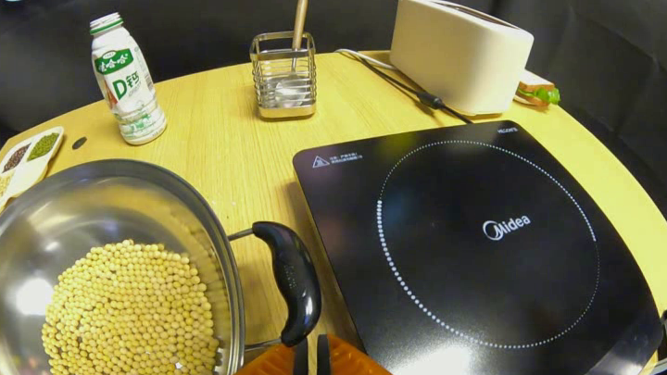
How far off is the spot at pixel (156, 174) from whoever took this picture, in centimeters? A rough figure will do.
~19 centimeters.
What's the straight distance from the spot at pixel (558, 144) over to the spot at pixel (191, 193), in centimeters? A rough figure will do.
~50 centimeters.
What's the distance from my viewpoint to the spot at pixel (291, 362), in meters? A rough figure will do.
~0.10 meters.
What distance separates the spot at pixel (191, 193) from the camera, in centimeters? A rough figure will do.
~17 centimeters.
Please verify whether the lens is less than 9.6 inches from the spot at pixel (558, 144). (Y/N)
N.
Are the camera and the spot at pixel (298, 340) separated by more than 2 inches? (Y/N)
Y.
